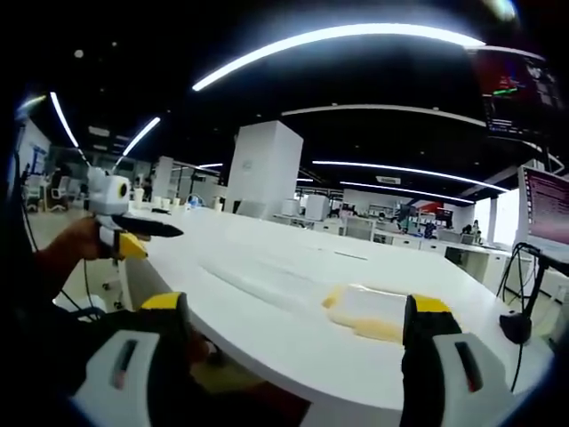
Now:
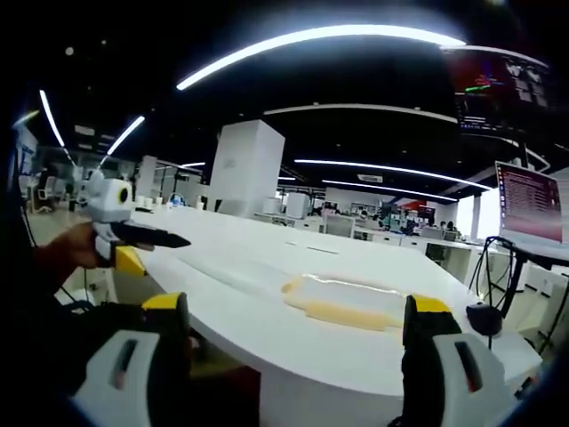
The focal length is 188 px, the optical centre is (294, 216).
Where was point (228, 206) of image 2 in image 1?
[247, 208]
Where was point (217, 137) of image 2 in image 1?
[234, 138]
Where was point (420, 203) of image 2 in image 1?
[437, 205]
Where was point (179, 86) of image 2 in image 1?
[194, 87]
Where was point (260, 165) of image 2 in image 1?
[278, 166]
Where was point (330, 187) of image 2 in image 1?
[348, 188]
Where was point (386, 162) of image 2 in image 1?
[404, 163]
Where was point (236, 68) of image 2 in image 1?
[253, 69]
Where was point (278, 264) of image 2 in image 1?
[310, 272]
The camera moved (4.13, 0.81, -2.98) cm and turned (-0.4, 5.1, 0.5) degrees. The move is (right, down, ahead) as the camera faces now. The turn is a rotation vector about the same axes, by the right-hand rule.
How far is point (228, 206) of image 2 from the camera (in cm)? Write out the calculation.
Match in image 1: (247, 208)
Lens distortion: small
With the camera's turn undone = (247, 208) rotated by (0.4, -5.1, -0.5) degrees = (229, 207)
Parallax in x = 229 - 228 = 1 px, too small to triangulate
Depth by eye ≈ 273.2 cm
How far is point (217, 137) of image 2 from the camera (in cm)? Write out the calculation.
Match in image 1: (234, 138)
Lens distortion: too large to triangulate
Depth by eye ≈ 402.3 cm
